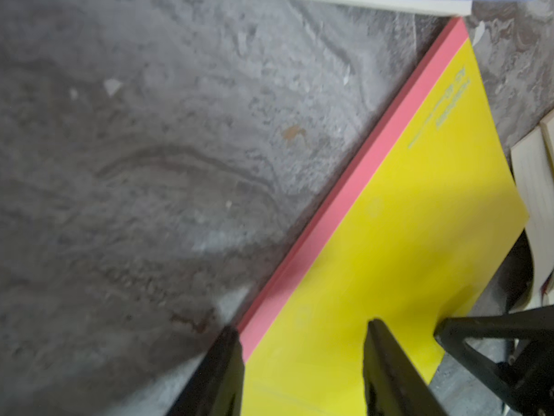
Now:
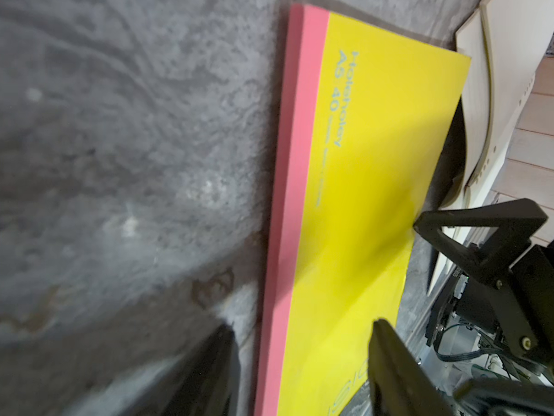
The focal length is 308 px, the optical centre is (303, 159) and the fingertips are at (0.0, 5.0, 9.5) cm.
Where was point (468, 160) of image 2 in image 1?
[537, 264]
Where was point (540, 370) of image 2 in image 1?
out of view
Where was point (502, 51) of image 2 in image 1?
out of view
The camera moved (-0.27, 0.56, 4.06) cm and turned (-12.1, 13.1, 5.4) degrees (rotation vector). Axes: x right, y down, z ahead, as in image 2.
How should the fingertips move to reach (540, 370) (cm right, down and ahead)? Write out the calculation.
In image 1: out of view, so can't triangulate
Estimated depth ≈ 18.1 cm
Right of the camera ≈ 14.0 cm
Down from the camera ≈ 11.6 cm
Offset = (right, down, depth) - fingertips = (14.0, 11.6, 18.1) - (0.0, 5.0, 9.5) = (14.0, 6.6, 8.6) cm
Would the fingertips close on that exact spot? no
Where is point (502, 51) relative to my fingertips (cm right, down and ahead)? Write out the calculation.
In image 1: out of view, so can't triangulate
Estimated depth ≈ 22.8 cm
Right of the camera ≈ 14.8 cm
Down from the camera ≈ -7.5 cm
Offset = (right, down, depth) - fingertips = (14.8, -7.5, 22.8) - (0.0, 5.0, 9.5) = (14.8, -12.5, 13.3) cm
Would the fingertips close on that exact spot? no
